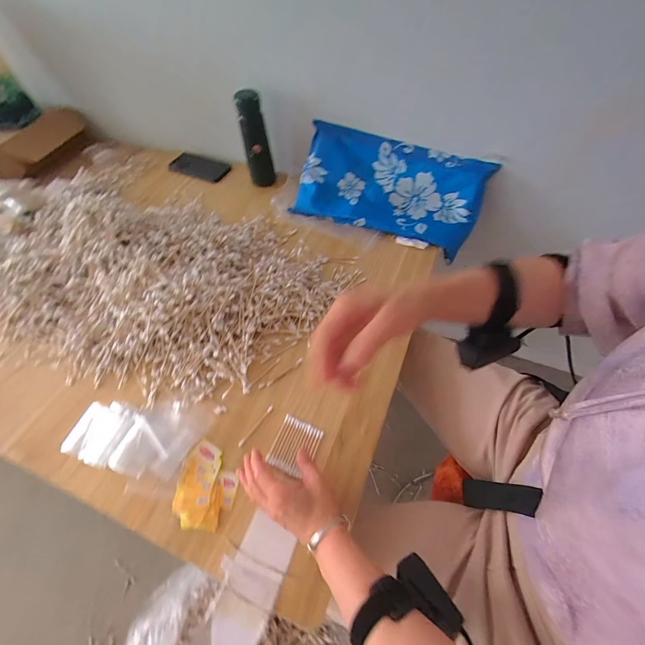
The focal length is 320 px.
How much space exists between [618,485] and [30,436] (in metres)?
0.669

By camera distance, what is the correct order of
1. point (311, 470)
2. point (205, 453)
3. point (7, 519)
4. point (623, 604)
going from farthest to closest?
point (7, 519)
point (205, 453)
point (311, 470)
point (623, 604)

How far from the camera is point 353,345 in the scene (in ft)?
0.840

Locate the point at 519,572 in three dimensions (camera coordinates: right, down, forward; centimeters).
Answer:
(20.3, 25.8, 33.5)

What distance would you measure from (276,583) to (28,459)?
0.389 metres

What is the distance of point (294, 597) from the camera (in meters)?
0.369

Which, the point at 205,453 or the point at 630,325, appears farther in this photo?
the point at 205,453

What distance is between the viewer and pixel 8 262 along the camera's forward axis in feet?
1.865

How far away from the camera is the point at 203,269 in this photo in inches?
21.74

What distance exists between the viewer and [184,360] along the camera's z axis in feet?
1.685

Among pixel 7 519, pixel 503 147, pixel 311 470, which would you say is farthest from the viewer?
pixel 7 519

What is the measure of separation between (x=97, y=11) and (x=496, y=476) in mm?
1082

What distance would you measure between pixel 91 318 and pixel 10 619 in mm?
863

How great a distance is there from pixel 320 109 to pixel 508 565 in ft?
2.280

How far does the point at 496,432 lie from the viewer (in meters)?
0.470

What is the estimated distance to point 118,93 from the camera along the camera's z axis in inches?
30.72

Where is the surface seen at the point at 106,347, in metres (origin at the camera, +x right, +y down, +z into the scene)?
(-0.346, 0.040, 0.522)

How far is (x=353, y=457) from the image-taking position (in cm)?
45.0

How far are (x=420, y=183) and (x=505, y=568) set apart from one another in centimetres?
57.3

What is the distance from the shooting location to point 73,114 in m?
0.806

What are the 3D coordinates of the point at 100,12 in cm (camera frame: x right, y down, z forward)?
(-43.9, -61.4, 64.3)

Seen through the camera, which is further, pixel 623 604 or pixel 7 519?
pixel 7 519
